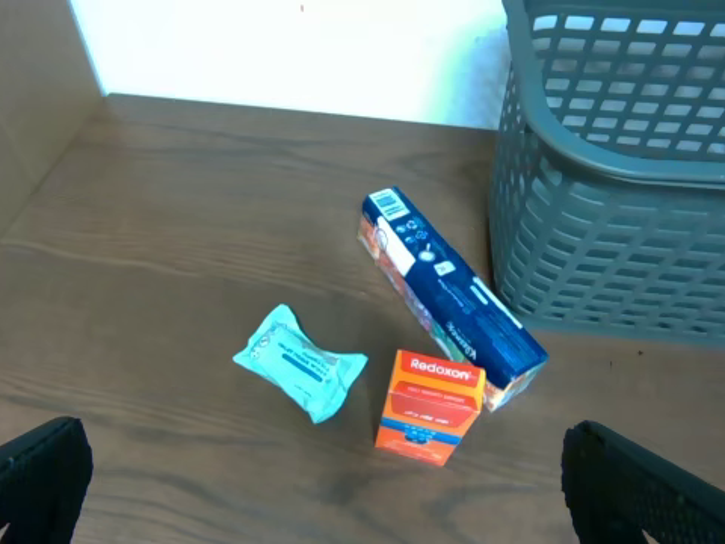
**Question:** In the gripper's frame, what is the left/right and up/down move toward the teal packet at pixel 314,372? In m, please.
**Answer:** 0.009 metres to the left and 0.232 metres down.

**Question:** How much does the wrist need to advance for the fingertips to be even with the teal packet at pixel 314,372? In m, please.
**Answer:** 0.323 metres.

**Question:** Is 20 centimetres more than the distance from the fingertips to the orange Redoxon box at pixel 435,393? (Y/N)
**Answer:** N.

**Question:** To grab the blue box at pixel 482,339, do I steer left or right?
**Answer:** Right.

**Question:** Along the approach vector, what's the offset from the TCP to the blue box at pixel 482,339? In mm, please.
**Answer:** 322 millimetres.

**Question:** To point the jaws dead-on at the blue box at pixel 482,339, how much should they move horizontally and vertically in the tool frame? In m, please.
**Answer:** 0.152 metres to the right and 0.192 metres down.

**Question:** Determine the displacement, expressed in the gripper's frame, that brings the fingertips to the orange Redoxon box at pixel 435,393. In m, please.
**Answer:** 0.083 metres to the right, 0.168 metres down and 0.216 metres forward.

